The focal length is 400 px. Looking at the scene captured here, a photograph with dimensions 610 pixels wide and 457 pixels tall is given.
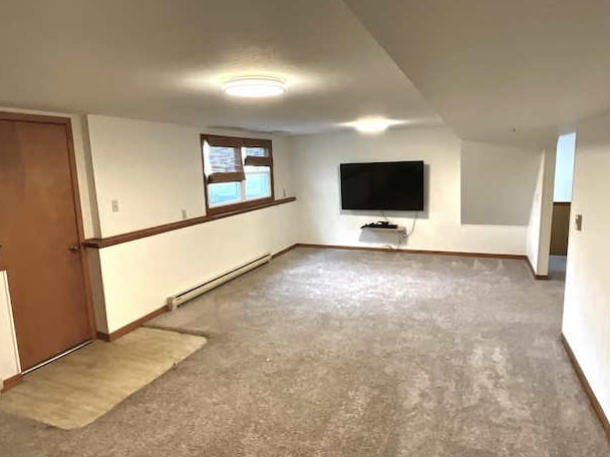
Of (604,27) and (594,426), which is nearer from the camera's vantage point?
(604,27)

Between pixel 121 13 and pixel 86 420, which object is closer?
pixel 121 13

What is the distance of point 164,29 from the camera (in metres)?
1.43

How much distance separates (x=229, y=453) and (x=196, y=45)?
202 centimetres

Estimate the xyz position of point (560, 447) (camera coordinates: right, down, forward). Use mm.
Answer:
(1340, 1150, 2083)

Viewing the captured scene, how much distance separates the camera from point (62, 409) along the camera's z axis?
2600 millimetres

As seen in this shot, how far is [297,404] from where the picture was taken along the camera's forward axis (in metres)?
2.55

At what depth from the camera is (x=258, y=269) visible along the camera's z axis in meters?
5.84

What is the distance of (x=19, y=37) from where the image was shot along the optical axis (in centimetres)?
145

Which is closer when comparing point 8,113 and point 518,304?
point 8,113

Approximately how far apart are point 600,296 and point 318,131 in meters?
4.41

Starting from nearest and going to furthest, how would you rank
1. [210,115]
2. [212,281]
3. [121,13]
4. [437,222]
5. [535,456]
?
[121,13], [535,456], [210,115], [212,281], [437,222]

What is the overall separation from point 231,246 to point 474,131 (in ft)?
10.8

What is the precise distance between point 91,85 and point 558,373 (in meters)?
3.57

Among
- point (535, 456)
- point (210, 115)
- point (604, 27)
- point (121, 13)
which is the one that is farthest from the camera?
point (210, 115)

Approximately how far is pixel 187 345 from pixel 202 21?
9.20 ft

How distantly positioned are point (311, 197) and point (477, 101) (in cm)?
505

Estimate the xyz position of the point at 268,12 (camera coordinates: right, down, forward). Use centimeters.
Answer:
(-12, -70, 129)

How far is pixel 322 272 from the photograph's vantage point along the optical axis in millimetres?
5589

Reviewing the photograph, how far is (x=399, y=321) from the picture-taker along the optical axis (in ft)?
12.4

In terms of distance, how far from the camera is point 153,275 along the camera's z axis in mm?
4129

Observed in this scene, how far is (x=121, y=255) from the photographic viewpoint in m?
3.76

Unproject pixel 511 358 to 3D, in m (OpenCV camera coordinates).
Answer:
(1.56, 0.99, 3.01)
